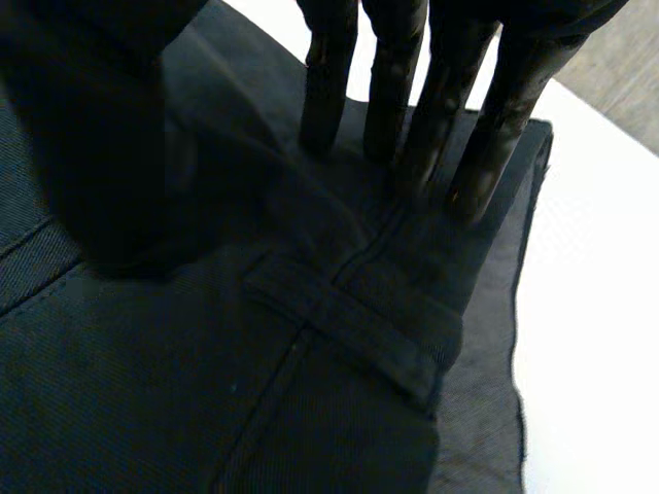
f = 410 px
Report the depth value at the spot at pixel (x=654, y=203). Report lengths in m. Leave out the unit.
0.345
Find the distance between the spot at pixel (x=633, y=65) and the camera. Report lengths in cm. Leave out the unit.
46.9
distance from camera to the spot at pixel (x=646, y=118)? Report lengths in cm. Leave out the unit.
46.8
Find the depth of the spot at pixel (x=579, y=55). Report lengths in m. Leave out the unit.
0.511
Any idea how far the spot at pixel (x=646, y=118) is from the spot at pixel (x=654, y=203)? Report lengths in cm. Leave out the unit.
18.9
